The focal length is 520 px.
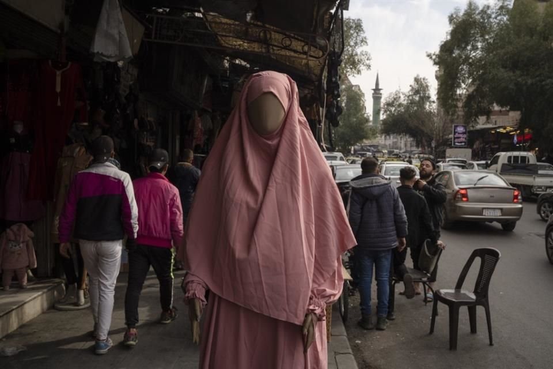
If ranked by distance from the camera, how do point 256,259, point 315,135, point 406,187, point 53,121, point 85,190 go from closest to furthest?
point 256,259 < point 85,190 < point 53,121 < point 406,187 < point 315,135

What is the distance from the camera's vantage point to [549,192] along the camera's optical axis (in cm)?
1365

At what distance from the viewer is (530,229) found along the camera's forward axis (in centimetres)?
1302

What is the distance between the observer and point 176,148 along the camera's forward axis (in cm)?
1116

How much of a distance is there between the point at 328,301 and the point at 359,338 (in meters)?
3.22

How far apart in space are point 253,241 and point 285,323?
42 cm

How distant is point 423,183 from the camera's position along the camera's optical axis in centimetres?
679

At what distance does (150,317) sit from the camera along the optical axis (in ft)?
17.9

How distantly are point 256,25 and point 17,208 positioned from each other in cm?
376

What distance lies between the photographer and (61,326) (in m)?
5.06

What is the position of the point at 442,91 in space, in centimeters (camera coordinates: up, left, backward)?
(621, -1116, -3472)

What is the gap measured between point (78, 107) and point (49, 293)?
203 centimetres

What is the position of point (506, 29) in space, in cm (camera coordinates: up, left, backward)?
(856, -1269, -2852)

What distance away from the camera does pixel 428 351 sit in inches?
197

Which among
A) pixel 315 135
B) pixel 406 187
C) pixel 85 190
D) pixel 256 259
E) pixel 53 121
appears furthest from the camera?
pixel 315 135

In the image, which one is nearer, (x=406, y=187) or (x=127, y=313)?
(x=127, y=313)

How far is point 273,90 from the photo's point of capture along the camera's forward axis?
2441mm

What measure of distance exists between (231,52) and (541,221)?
1047 cm

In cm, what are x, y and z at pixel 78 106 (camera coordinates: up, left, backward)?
(82, 209, -546)

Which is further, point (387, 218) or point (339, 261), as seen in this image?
point (387, 218)

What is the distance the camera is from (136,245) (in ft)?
15.3

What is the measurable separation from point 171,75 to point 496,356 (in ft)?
20.0

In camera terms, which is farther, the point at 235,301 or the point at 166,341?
the point at 166,341
